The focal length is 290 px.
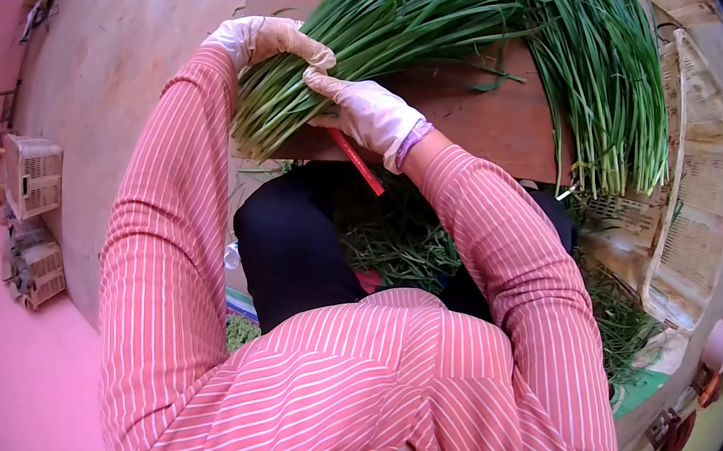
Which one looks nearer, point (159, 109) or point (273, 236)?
point (159, 109)

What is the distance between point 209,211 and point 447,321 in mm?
232

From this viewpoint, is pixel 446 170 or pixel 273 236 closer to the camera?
pixel 446 170

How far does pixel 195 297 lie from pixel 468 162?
0.856 ft

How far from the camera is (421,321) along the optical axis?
23.3cm

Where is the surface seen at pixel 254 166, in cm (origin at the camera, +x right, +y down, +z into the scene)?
(-31.2, -17.5, 78.4)

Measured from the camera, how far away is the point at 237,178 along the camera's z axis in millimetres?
792

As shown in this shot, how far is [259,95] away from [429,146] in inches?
7.98

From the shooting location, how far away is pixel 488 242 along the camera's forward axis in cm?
23.8

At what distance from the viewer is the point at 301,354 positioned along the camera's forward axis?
189 mm

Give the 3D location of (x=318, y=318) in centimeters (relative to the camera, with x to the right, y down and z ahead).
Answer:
(-3.6, 7.9, 23.2)

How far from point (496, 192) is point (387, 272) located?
18.02 inches

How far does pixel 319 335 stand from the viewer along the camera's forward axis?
0.691ft

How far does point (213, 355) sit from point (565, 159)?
483 millimetres

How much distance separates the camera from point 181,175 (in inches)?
8.14

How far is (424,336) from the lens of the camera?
21.3 cm

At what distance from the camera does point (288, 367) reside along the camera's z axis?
17.9cm

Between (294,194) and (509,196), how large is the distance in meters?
0.233

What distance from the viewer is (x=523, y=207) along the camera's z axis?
0.227 m

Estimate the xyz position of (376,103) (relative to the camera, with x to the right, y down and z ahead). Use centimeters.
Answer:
(1.6, -11.7, 25.8)
